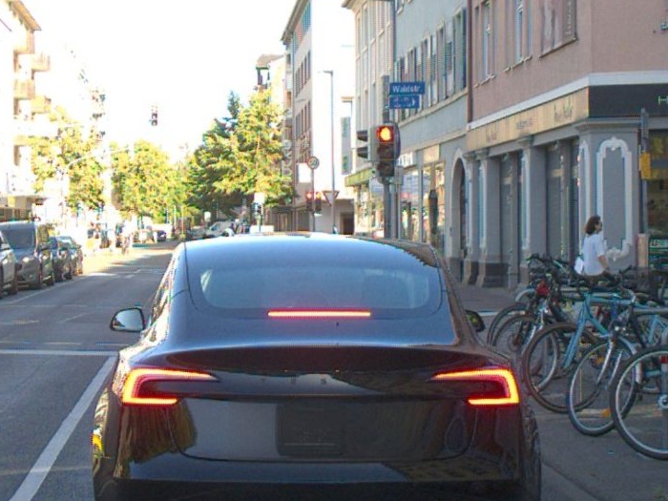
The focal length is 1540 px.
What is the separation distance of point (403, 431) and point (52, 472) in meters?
4.28

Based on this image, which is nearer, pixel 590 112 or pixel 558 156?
pixel 590 112

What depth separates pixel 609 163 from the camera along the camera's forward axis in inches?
1080

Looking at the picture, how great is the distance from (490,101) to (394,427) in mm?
32216

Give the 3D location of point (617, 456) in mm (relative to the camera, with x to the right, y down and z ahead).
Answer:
(1838, 1274, 10107)

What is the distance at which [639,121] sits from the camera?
27349mm

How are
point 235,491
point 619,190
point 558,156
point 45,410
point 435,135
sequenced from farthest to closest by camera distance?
1. point 435,135
2. point 558,156
3. point 619,190
4. point 45,410
5. point 235,491

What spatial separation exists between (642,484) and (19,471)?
3801 mm

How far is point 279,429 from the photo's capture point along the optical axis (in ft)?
18.8

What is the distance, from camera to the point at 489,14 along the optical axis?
1507 inches

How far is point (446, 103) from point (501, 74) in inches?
317

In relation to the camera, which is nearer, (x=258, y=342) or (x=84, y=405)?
(x=258, y=342)

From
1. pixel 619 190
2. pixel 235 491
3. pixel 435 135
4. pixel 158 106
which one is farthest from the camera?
pixel 158 106

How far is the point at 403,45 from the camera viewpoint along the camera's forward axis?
5310cm

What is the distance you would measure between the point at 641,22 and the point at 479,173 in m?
12.2

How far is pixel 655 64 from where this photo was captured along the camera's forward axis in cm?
2733

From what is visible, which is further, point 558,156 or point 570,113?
point 558,156

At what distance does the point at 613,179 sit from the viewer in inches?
1081

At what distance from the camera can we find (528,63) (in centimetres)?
3303

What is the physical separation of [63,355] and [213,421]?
12266mm

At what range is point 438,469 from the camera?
18.8ft

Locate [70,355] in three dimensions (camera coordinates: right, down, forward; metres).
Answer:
(-3.09, 1.17, 17.93)

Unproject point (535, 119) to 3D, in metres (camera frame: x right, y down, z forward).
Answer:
(4.16, -2.59, 32.06)
